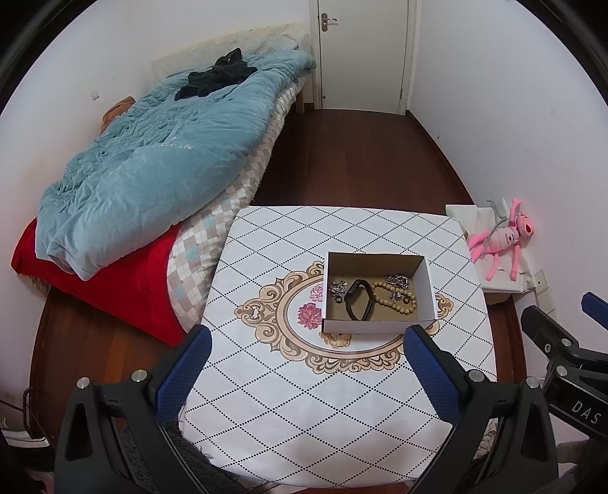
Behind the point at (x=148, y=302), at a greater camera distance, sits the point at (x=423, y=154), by 40.7 inches.
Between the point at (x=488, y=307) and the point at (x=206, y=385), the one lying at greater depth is the point at (x=488, y=307).
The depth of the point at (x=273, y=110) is 31.9 inches.
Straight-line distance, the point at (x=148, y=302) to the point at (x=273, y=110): 32.7 inches.
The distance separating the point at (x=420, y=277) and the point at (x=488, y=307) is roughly 29.5 inches.
